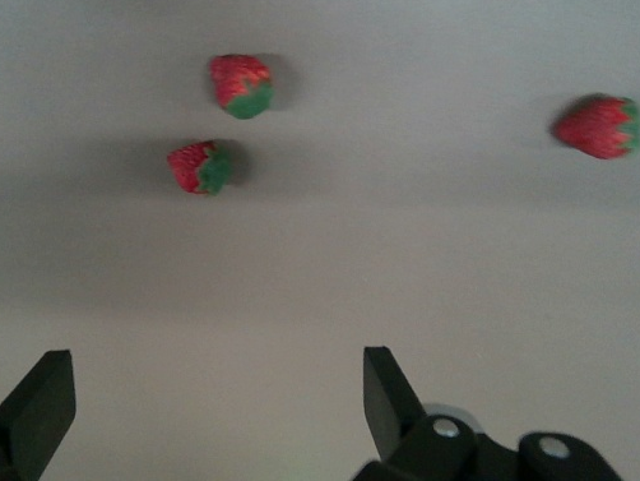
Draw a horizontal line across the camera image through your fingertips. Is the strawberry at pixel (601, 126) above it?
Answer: yes
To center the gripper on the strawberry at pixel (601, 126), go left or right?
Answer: right
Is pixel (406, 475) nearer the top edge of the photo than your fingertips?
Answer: no
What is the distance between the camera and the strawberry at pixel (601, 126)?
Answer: 9.5 inches
